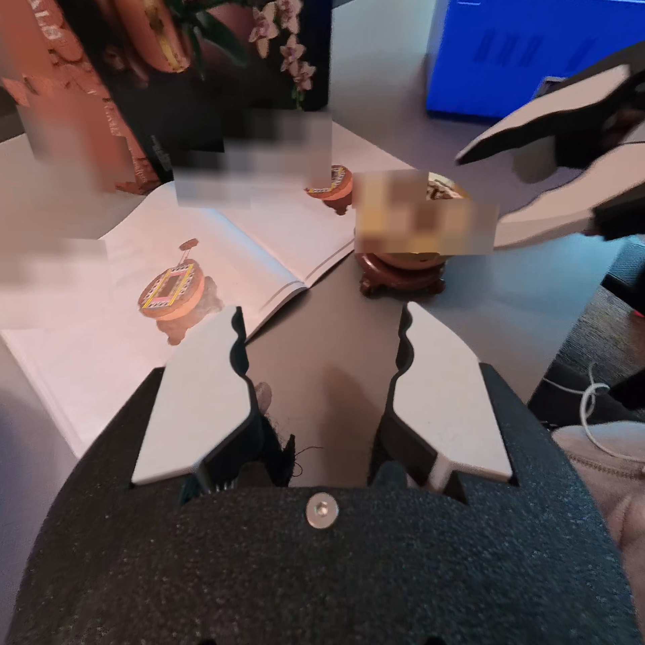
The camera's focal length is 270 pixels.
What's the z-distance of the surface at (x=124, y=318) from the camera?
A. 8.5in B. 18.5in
A.
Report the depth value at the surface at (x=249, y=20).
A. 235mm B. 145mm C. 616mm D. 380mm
A.
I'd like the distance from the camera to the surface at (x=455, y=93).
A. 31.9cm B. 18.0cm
A.
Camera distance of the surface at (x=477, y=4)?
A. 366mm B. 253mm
B.
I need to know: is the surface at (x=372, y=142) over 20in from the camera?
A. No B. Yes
A.
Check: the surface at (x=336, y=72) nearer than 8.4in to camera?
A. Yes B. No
B.
